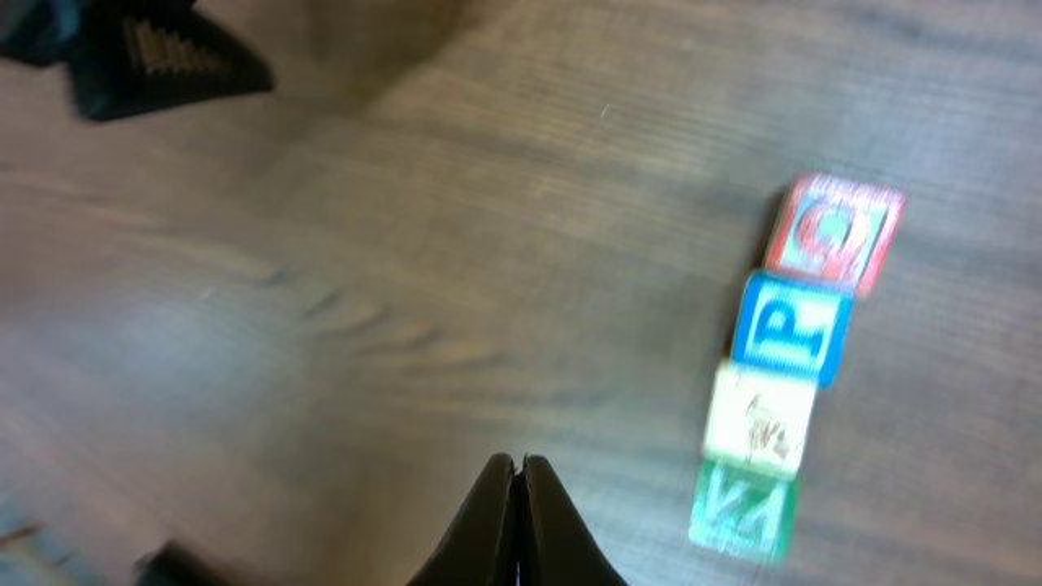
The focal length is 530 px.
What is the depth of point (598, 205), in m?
0.212
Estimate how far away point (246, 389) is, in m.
0.301
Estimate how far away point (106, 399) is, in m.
0.356
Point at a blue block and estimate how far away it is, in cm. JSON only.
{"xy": [793, 318], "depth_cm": 16.1}
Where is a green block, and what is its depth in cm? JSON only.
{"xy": [743, 513], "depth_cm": 17.2}
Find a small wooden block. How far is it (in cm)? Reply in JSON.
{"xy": [840, 214], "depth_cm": 15.4}
